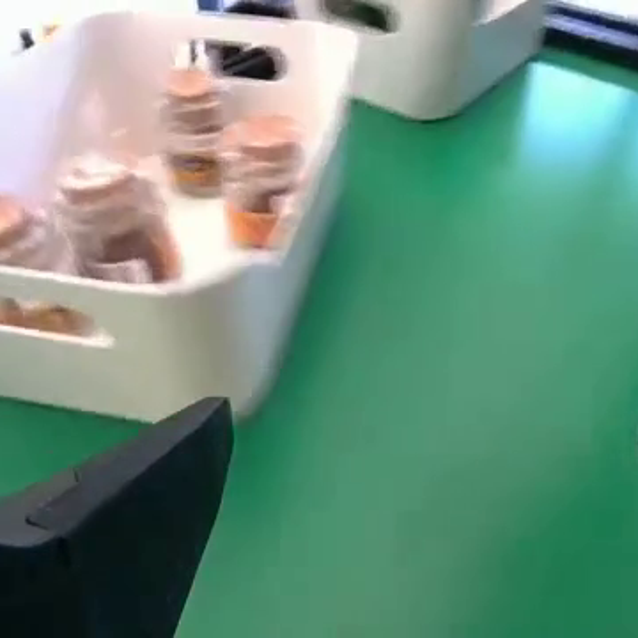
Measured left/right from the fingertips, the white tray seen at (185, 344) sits 6.9 cm to the left.
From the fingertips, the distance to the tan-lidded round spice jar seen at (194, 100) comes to 25.3 cm.
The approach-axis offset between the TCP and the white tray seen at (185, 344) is 7.2 cm.
